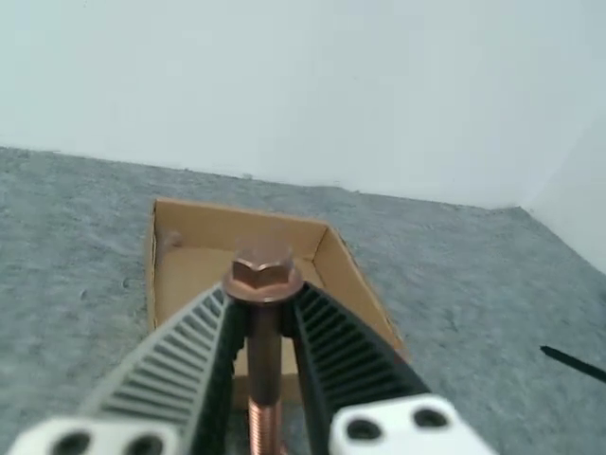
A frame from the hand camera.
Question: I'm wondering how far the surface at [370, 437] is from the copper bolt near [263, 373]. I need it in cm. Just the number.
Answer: 6.2

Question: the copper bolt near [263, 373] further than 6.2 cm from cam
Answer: Yes.

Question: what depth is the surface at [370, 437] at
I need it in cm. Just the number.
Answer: 7.1

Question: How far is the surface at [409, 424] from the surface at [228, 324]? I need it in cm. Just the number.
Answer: 5.0

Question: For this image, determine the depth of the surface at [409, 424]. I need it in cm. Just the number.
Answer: 6.9

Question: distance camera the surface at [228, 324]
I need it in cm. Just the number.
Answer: 10.4

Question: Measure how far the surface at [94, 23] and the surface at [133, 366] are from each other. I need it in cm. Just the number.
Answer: 49.3

